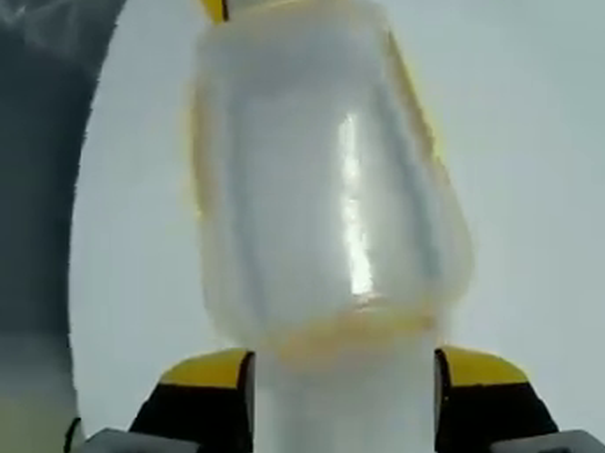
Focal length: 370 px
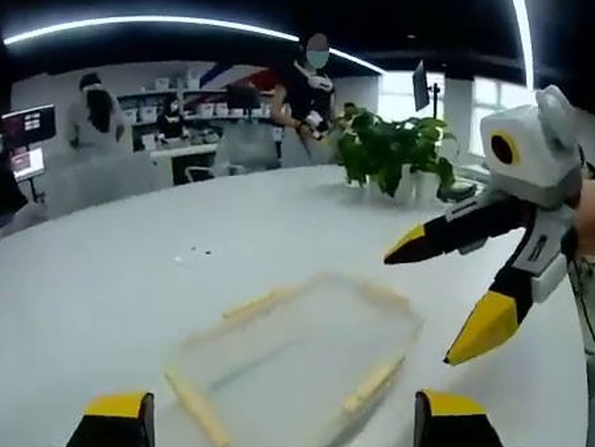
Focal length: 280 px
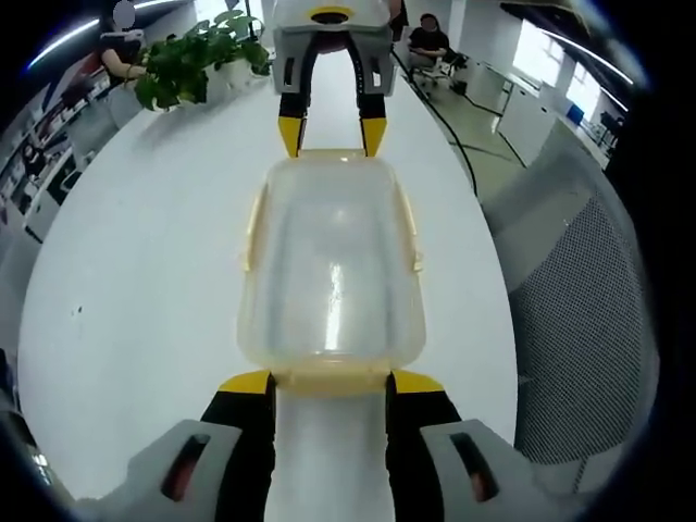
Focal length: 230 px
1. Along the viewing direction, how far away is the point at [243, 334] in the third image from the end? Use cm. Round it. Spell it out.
Twenty centimetres
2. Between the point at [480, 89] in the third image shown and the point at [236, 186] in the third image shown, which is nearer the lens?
The point at [236, 186] in the third image shown
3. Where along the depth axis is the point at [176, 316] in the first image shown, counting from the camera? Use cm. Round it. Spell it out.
Twenty-two centimetres
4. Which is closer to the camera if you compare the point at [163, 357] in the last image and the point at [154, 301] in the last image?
The point at [163, 357] in the last image
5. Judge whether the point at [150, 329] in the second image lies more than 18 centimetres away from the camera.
Yes
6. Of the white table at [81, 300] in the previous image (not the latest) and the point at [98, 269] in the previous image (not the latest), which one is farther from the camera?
The point at [98, 269] in the previous image (not the latest)
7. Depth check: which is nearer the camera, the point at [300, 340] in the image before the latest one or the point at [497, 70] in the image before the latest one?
The point at [300, 340] in the image before the latest one
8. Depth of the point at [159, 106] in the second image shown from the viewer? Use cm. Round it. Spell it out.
Four hundred sixty-three centimetres
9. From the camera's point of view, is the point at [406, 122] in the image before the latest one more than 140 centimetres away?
No
